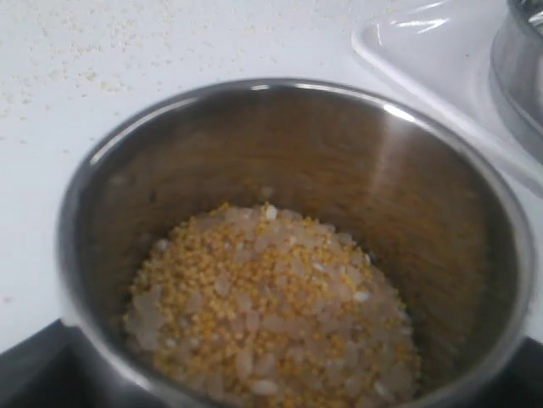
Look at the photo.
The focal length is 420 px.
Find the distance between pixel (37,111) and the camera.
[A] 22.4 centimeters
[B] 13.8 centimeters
[A]
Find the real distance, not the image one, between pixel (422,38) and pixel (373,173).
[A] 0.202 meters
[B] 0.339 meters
[A]
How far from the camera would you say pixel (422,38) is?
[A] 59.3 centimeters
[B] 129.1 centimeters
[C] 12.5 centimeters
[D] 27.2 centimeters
[D]
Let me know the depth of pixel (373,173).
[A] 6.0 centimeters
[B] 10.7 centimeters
[B]
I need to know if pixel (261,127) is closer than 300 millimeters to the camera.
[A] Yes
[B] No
[A]
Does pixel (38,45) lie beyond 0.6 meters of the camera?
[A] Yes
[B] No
[B]
